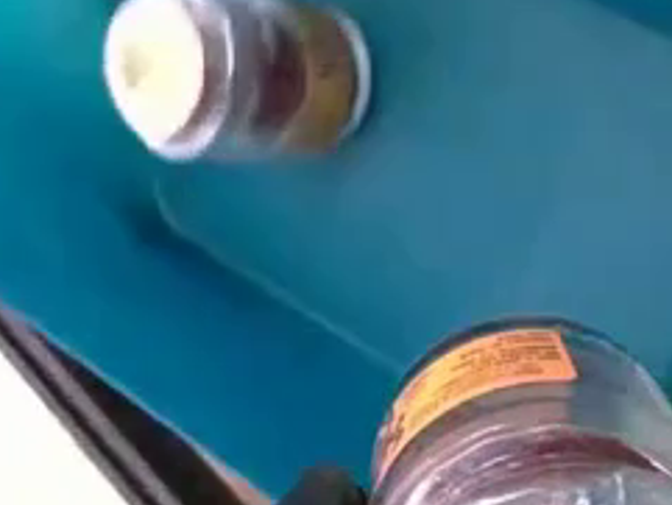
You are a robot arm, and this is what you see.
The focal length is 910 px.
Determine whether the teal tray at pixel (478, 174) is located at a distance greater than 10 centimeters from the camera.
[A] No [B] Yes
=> B
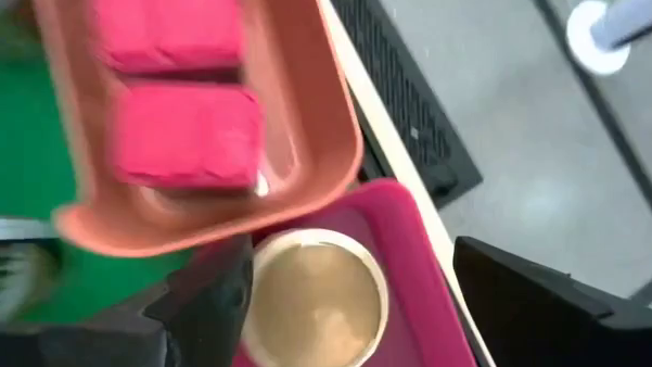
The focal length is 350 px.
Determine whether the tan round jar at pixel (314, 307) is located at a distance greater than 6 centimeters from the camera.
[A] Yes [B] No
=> A
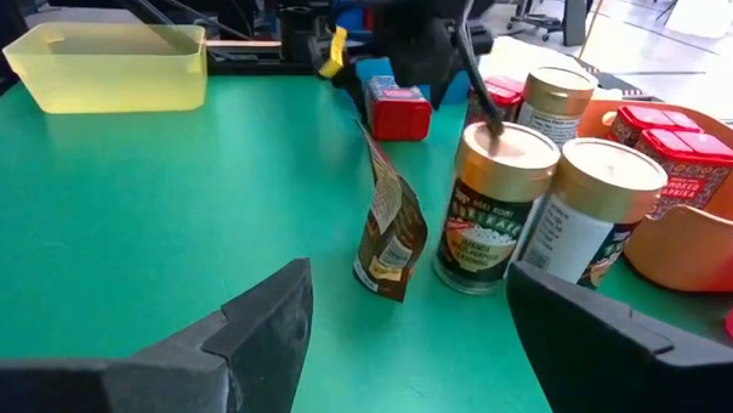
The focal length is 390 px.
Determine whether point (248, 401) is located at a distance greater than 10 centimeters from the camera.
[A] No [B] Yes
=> A
